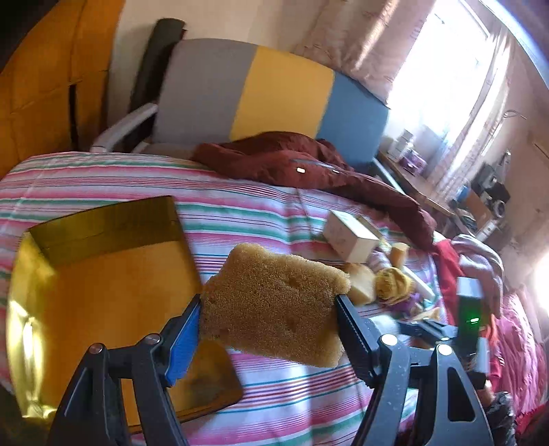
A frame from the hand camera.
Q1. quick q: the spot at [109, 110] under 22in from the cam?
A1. No

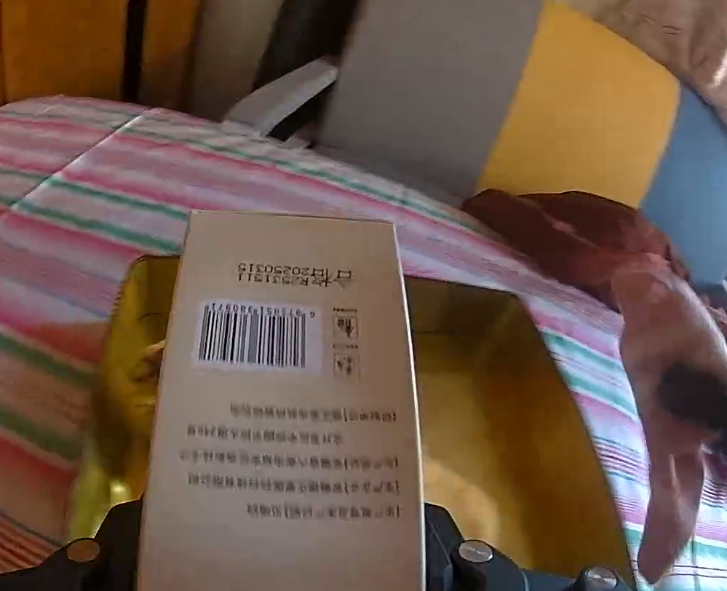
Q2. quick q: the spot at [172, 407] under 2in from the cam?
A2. No

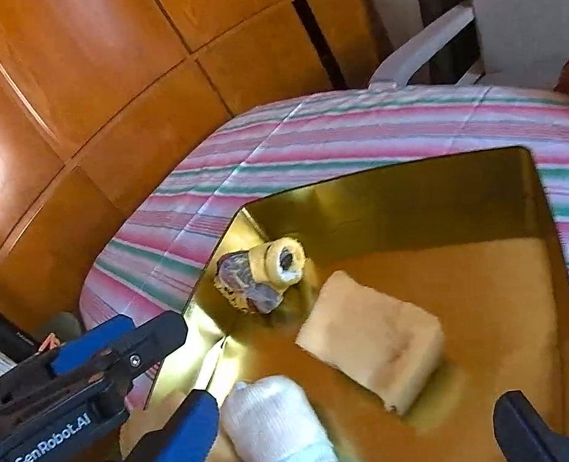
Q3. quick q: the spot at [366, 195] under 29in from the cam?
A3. Yes

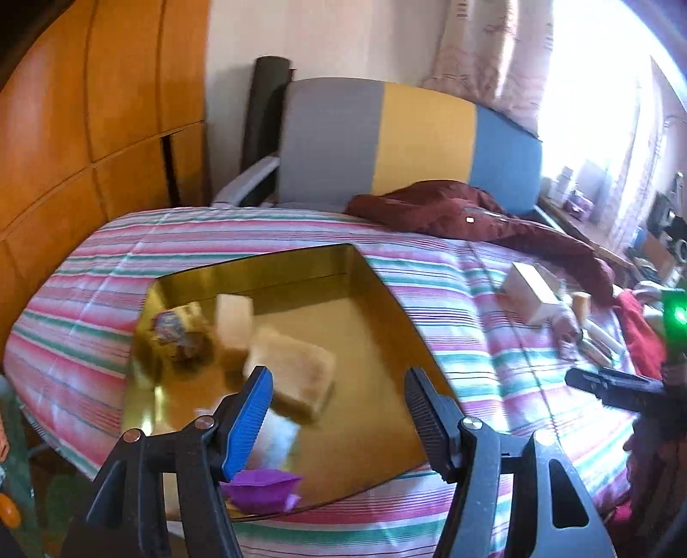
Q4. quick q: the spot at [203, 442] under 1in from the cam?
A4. No

